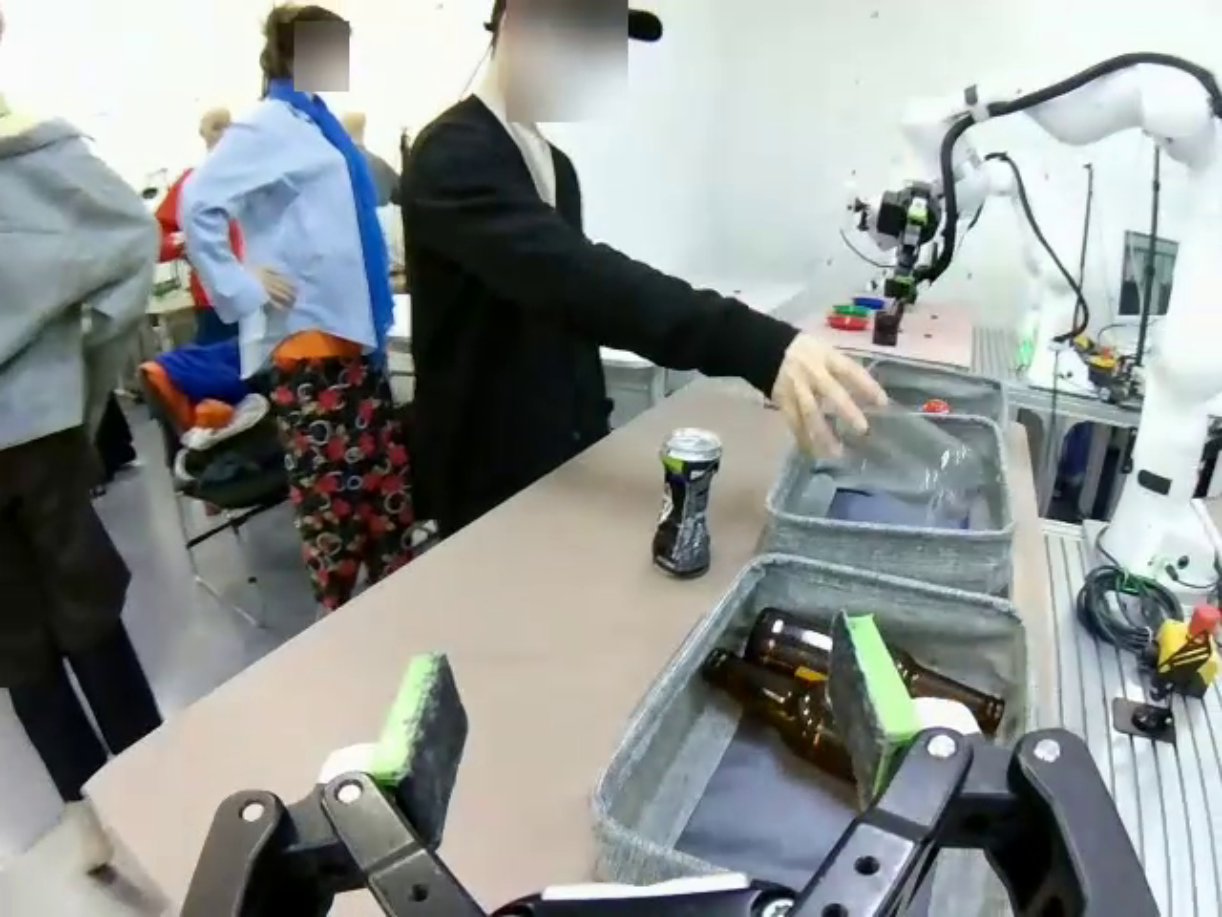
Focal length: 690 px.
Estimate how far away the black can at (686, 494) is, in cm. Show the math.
Physical size ≈ 13.4 cm
Opposite edges: (678, 575), (693, 431)
Size in the image = sqrt((693 - 678)^2 + (575 - 431)^2) = 145 px
Distance = focal length * physical size / size in the image = 690 * 13.4 / 145 = 63.8 cm
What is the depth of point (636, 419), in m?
1.045
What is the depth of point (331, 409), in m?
1.386
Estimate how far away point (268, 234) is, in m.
1.267
